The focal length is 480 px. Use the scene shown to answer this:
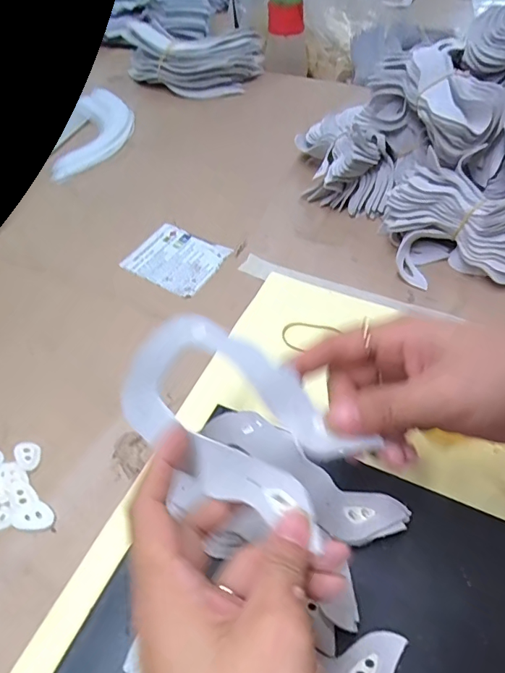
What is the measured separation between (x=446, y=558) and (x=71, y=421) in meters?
0.28

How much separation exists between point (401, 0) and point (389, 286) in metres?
0.79

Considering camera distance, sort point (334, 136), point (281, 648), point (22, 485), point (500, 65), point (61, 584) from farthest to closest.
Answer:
point (334, 136) → point (500, 65) → point (22, 485) → point (61, 584) → point (281, 648)

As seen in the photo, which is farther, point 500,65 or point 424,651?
point 500,65

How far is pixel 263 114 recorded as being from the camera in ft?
2.08

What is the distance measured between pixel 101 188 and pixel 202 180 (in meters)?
0.12

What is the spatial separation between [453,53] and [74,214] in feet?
1.34

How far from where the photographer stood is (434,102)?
15.74 inches

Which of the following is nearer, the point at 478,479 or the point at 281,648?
the point at 281,648

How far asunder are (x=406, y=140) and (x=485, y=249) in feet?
0.46

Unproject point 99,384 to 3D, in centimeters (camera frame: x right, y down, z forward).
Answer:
(-12.6, 4.0, 39.3)

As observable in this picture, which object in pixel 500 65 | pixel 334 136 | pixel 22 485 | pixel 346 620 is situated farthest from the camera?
pixel 334 136

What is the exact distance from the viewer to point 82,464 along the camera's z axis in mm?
347

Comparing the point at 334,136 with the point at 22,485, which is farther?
the point at 334,136

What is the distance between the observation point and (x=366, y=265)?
17.87 inches

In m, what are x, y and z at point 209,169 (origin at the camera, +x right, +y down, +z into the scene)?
(-0.052, -0.201, 0.577)

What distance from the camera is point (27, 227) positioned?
0.50m

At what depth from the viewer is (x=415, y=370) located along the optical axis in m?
0.23

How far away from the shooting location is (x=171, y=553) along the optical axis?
0.17 meters

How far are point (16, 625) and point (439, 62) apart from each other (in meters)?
0.53

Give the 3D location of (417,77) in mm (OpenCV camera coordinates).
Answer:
(142, -223, 413)

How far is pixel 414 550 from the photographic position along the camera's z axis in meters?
0.28

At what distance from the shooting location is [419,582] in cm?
26.8
